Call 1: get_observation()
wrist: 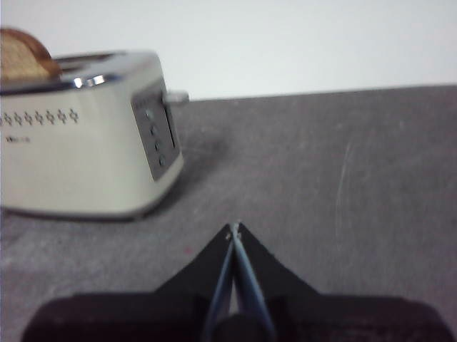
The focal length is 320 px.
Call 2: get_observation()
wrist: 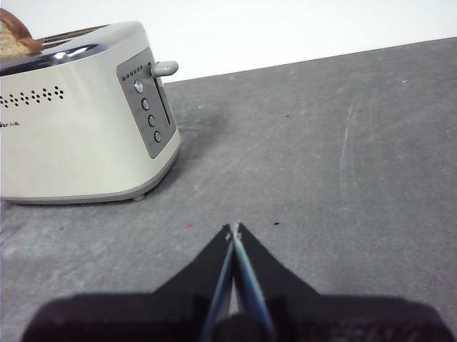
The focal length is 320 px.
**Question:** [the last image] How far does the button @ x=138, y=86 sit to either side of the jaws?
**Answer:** 0.106 meters to the left

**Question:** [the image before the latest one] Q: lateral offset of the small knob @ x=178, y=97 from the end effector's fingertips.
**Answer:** 0.068 meters to the left

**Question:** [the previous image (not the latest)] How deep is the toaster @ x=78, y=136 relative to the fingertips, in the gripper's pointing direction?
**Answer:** 0.220 meters

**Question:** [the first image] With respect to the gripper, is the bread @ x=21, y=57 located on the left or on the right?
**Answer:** left

